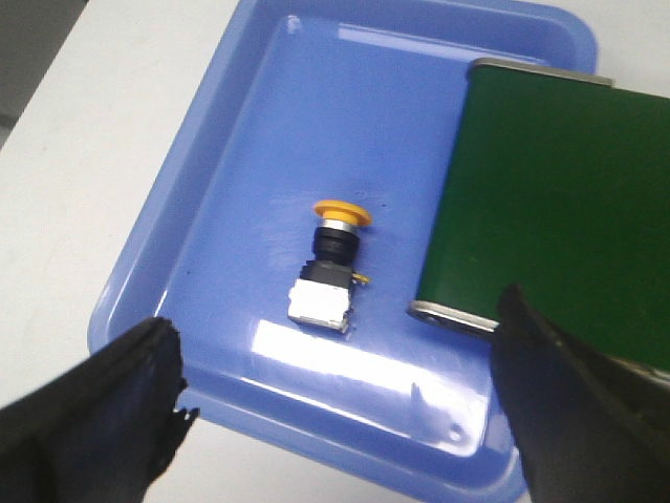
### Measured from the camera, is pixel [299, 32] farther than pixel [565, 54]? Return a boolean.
True

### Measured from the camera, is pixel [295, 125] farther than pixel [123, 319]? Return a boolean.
True

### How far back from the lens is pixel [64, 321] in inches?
About 13.6 inches.

